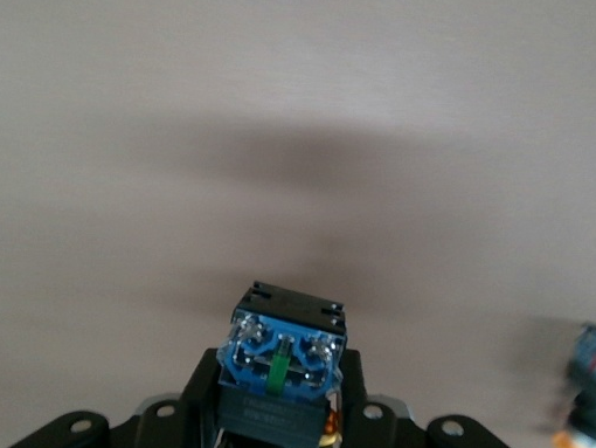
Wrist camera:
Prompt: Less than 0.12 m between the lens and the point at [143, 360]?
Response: no

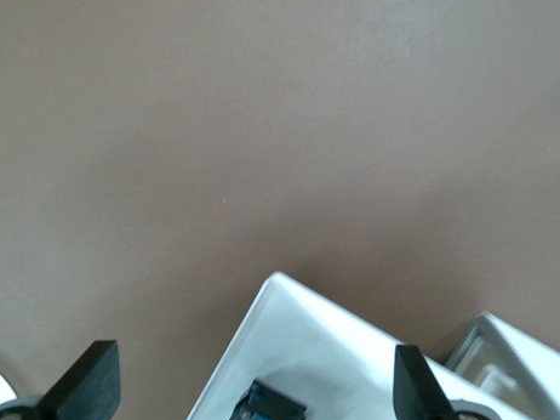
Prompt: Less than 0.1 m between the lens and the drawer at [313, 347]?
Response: no

